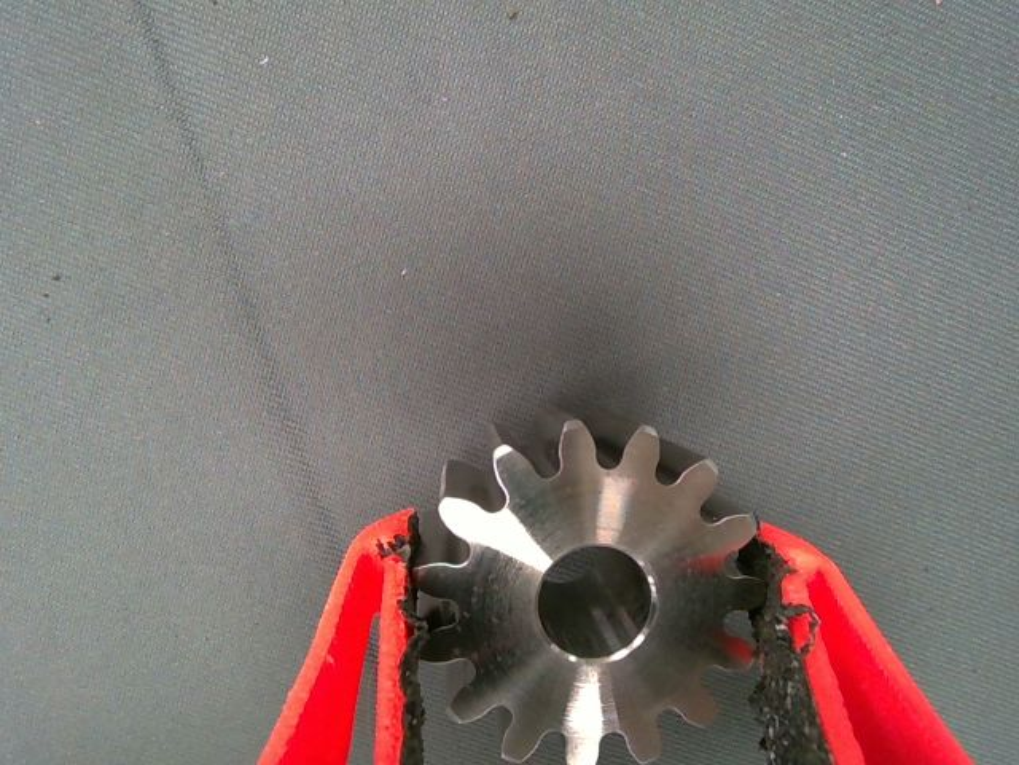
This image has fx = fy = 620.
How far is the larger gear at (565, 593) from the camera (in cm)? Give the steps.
True span ≈ 4.2 cm
Opposite edges: (446, 600), (761, 583)
Apparent span = √((761 − 446)² + (600 − 583)²) = 315 px
Depth = focal length × true span / apparent span = 620 × 4.2 / 315 = 8.3 cm
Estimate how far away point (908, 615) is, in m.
0.14
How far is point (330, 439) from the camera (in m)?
0.13
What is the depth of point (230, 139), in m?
0.12
